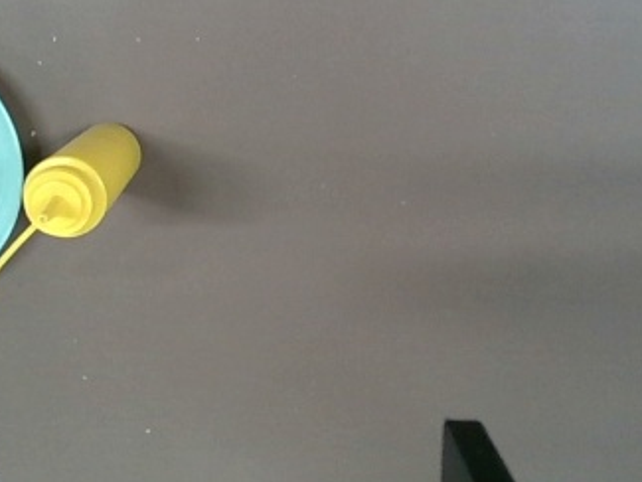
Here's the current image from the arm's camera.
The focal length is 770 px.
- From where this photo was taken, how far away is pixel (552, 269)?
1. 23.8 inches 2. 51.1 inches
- 1. 23.8 inches
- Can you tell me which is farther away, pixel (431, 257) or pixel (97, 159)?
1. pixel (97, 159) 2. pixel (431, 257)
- 2. pixel (431, 257)
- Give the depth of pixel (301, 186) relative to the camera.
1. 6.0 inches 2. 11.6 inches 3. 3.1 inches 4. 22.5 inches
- 4. 22.5 inches
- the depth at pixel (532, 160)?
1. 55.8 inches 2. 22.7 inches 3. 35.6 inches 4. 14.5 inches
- 2. 22.7 inches
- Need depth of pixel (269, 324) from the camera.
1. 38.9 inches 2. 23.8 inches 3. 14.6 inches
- 2. 23.8 inches
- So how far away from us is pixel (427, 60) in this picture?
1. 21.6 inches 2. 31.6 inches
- 1. 21.6 inches
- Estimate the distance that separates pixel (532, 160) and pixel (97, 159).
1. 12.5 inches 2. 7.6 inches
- 1. 12.5 inches
